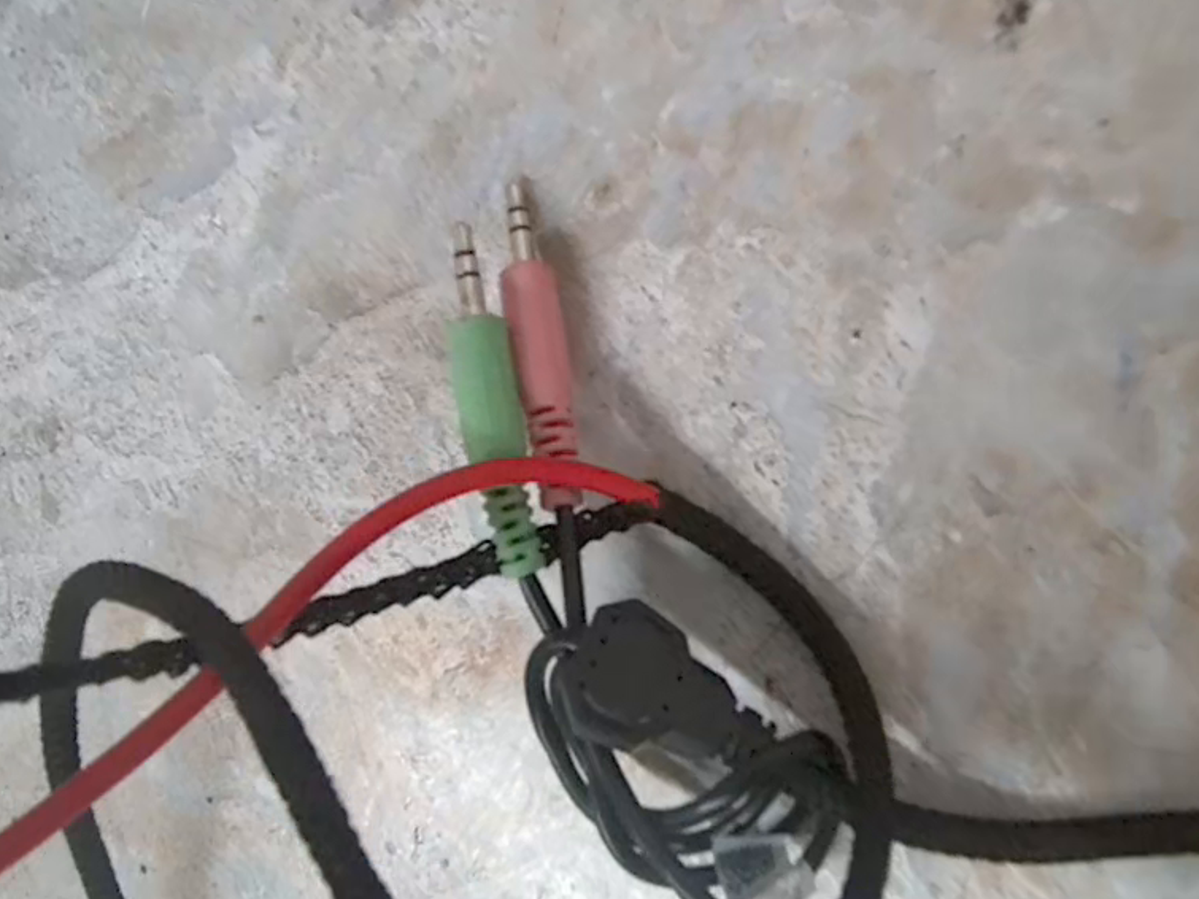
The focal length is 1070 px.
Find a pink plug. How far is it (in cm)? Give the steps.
Location: (531, 280)
Endpoints: (508, 190), (562, 457)
Size in pixels = sqrt((562 - 508)^2 + (457 - 190)^2) = 272 px
Actual size: about 4.1 cm
Distance from the camera = focal length * actual size / size in pixels = 1070 * 4.1 / 272 = 16.1 cm
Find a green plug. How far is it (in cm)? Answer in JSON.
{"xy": [488, 399], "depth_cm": 15.3}
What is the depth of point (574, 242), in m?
0.162
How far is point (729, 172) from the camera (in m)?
0.152
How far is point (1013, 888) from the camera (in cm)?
13.7
